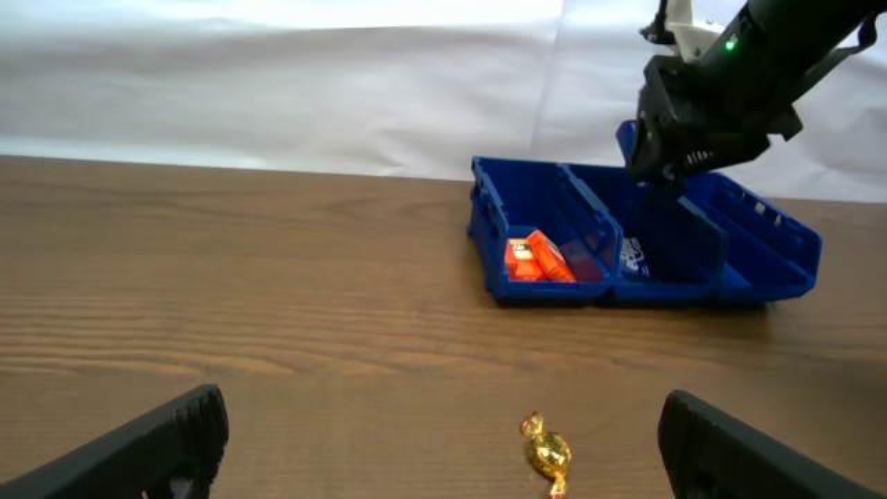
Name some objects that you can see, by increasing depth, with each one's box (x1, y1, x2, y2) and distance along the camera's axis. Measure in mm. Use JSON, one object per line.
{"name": "gold wrapped candy", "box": [521, 412, 571, 499], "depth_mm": 269}
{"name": "blue plastic bin", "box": [468, 157, 822, 304], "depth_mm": 385}
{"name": "orange candy packet", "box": [527, 230, 577, 283], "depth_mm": 423}
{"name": "orange candy packet", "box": [504, 238, 546, 281], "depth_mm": 427}
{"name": "dark blue candy packet", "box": [620, 237, 651, 281], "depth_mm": 450}

